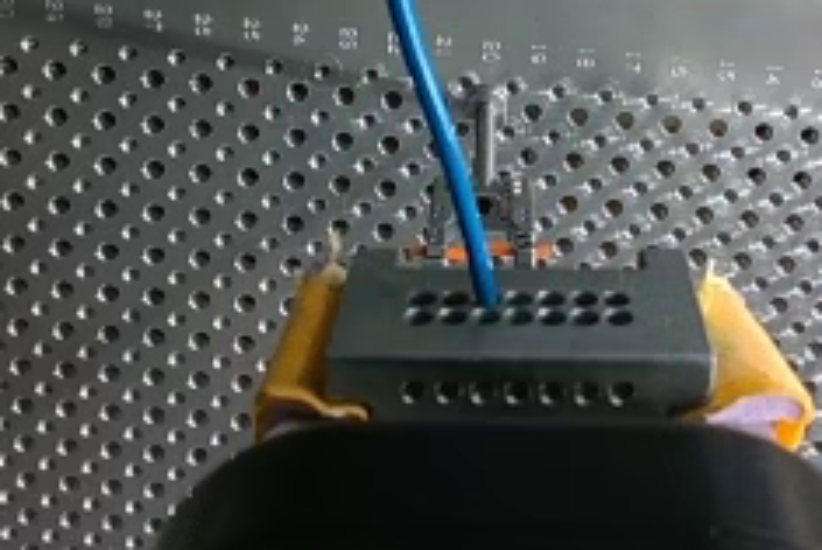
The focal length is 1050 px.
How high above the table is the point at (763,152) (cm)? Its height is 0.0 centimeters.
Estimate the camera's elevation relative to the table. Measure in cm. It's 43.2 centimeters up.
